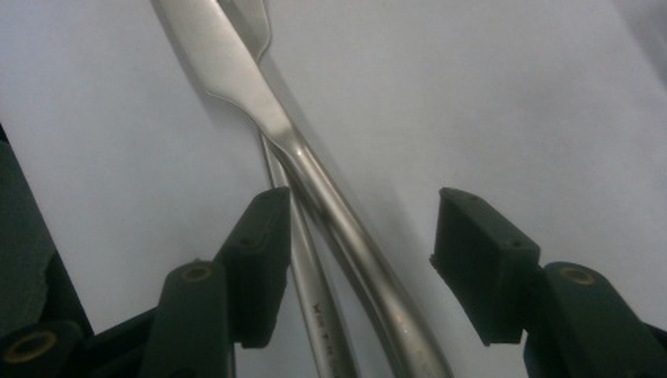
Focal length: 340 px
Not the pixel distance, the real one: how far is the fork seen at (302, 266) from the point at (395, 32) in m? 0.099 meters
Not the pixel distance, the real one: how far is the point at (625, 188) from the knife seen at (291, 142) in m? 0.129 meters
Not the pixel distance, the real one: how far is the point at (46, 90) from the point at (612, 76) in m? 0.225 meters
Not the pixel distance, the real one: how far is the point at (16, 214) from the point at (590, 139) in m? 0.226 meters
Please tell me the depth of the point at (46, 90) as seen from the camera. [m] The point at (46, 90) sits about 0.135 meters away.
